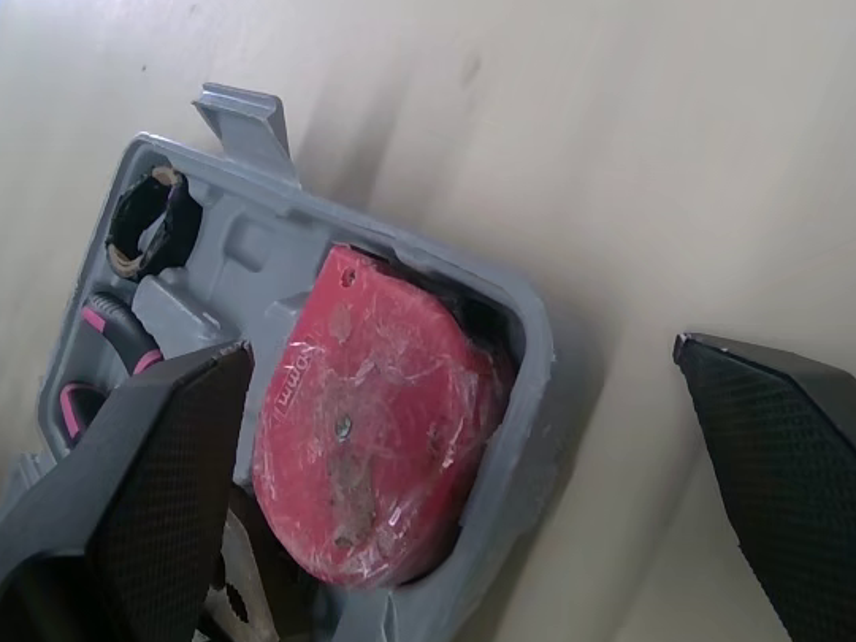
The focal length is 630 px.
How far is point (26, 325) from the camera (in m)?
0.35
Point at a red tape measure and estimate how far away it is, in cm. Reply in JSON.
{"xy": [370, 458], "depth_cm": 11.2}
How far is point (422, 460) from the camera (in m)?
0.10
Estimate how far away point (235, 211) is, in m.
0.18
